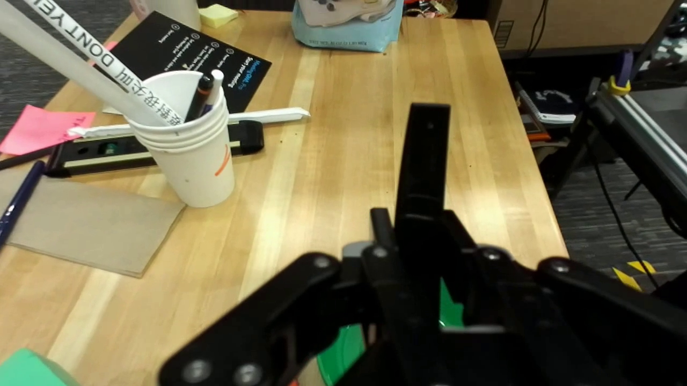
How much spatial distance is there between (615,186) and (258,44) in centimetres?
182.0

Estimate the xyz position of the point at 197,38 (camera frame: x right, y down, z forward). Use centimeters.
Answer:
(-20.2, -21.4, 54.5)

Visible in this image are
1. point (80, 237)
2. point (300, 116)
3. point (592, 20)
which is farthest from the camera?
point (592, 20)

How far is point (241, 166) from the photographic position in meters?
0.434

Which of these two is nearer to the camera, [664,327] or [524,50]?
[664,327]

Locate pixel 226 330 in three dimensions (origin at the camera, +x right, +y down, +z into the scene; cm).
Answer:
(-2.7, 3.1, 9.0)

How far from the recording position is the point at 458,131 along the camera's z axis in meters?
0.472

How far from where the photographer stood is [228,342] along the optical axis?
3.38 inches

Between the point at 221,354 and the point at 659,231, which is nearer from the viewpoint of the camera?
the point at 221,354

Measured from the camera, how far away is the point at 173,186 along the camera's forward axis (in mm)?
374

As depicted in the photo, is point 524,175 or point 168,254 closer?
point 168,254

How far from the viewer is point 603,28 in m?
1.052

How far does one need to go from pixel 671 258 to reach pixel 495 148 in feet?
5.218

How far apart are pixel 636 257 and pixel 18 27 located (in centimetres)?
189.1

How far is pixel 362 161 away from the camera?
1.438ft

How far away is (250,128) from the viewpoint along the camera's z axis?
45.2cm

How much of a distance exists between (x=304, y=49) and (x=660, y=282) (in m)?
1.626

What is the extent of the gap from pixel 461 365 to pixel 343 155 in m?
0.377

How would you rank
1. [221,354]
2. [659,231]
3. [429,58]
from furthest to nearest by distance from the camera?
[659,231] > [429,58] > [221,354]

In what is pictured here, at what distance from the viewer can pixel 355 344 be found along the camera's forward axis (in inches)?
11.57

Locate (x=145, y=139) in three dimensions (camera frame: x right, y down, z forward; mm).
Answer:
(-158, -43, 315)

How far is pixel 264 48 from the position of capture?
1.976 ft

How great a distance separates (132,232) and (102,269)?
1.59 inches
